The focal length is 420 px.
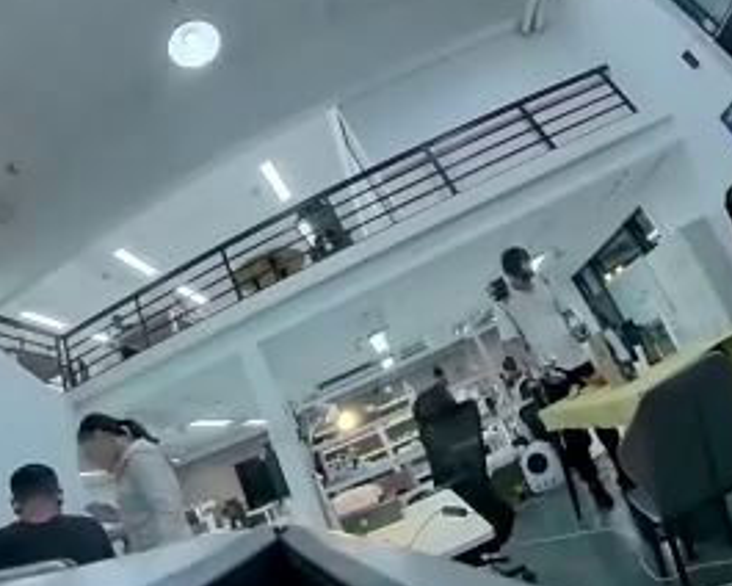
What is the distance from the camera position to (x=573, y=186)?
4193mm

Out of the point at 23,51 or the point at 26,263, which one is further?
the point at 26,263

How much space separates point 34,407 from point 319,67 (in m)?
4.97

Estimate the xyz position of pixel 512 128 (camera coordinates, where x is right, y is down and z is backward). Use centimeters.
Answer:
(172.7, -190.2, -470.3)

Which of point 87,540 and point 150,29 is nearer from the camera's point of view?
point 87,540

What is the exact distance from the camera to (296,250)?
186.34 inches

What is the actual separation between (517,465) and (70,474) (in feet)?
12.65

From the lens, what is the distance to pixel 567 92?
474.8 centimetres

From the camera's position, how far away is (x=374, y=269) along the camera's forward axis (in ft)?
13.54

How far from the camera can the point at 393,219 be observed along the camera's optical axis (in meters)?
4.75

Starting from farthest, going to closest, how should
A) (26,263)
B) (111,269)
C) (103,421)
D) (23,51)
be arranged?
(111,269) → (26,263) → (23,51) → (103,421)

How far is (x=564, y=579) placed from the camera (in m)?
1.73

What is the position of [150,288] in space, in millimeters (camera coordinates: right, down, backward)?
(-2583, -76, -4591)

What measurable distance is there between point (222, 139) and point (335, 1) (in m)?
2.26

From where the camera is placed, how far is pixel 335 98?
505.5cm

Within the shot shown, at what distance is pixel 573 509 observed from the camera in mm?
2565

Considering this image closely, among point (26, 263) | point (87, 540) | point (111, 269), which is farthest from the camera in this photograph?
point (111, 269)

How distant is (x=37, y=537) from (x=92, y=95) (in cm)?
479.7

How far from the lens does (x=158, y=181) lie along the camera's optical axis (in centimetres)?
517.3

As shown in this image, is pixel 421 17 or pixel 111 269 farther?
pixel 111 269

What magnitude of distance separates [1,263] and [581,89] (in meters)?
8.42

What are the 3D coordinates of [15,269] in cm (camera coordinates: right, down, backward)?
(-532.4, -44.9, -503.2)

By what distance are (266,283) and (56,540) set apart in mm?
3668
